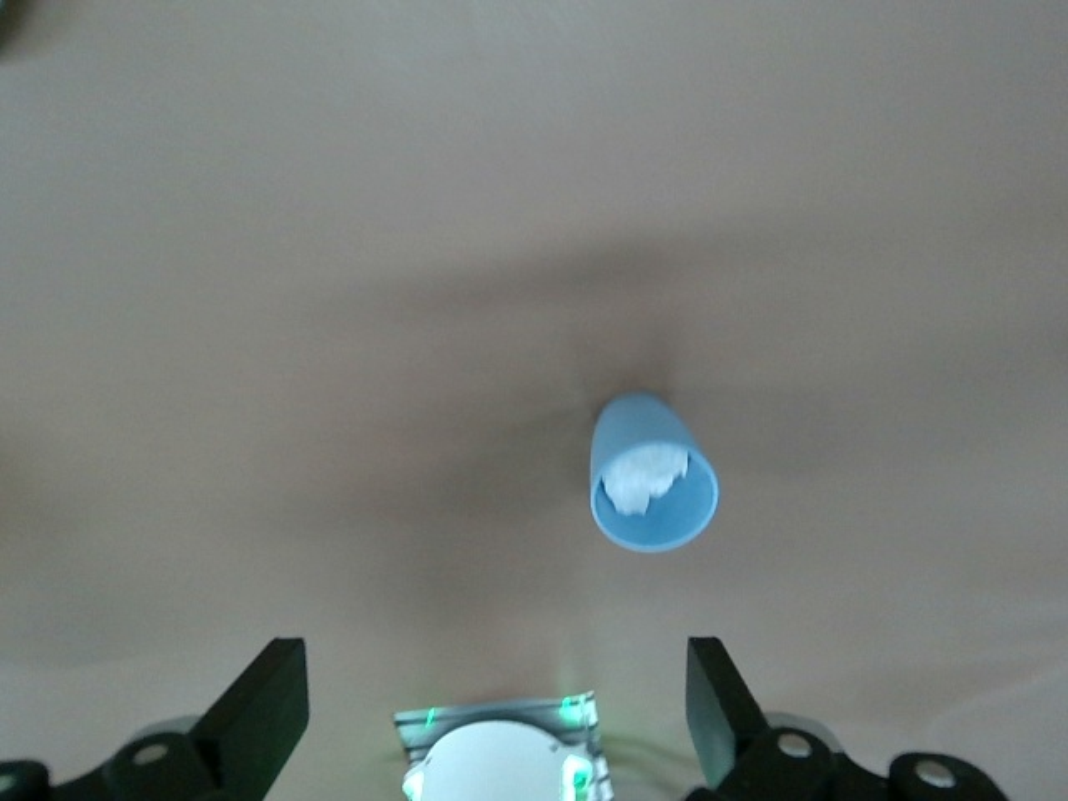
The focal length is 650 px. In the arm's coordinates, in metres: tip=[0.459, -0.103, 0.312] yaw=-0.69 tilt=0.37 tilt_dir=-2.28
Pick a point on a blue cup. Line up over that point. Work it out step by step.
Blue cup: at (636, 421)
Where the gripper would land: (525, 295)
Gap right in the image ≈ 0.073 m
Gap up in the image ≈ -0.072 m
Image right, in the arm's axes = (cos(yaw), sin(yaw)) = (cos(-0.69), sin(-0.69)) = (0.771, -0.637)
Image up, in the arm's axes = (-sin(yaw), cos(yaw)) = (0.637, 0.771)
Move = gap right × image right + gap up × image up = 0.073 × (0.771, -0.637) + (-0.072) × (0.637, 0.771) = (0.010, -0.102) m
Goal = tip + move = (0.459, -0.103) + (0.010, -0.102) = (0.469, -0.205) m
Length of the move = √(0.010² + (-0.102)²) = 0.102 m
Lined up before the move (within 0.02 m)? 0.102 ≥ 0.02, so no
